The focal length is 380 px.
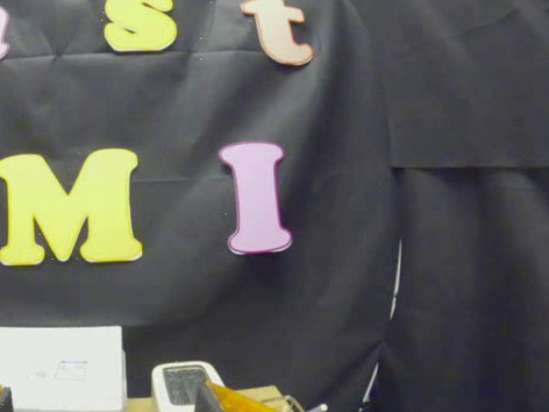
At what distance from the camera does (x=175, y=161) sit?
89.4cm

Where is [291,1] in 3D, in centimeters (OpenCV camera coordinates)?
(14.9, -72.3, 103.8)

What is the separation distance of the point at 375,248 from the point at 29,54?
3.616 ft

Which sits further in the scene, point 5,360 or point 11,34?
point 11,34

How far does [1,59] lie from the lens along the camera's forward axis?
707 mm

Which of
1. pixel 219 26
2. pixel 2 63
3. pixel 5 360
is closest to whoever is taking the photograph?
pixel 5 360

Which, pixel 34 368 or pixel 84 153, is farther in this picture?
pixel 84 153

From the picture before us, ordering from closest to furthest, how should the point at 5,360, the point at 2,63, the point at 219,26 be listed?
the point at 5,360, the point at 2,63, the point at 219,26

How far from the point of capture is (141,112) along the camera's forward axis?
87.0 cm

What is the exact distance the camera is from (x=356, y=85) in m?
1.064

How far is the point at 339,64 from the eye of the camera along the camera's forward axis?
1.051 metres

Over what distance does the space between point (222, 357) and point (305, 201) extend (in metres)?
0.507

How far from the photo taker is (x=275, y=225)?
0.954 meters

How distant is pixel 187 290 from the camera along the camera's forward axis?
2.853 ft

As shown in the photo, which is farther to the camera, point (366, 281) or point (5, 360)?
point (366, 281)

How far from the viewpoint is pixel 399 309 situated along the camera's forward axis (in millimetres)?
1023

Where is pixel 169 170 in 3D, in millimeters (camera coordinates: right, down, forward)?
(-256, -100, 888)

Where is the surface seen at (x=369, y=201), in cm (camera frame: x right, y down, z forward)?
(27.9, -1.9, 104.5)

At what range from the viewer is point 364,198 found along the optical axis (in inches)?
41.07

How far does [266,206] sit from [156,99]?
0.412 metres

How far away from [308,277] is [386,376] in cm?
45.3

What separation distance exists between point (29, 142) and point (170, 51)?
46.5 cm

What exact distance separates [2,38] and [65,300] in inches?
32.47
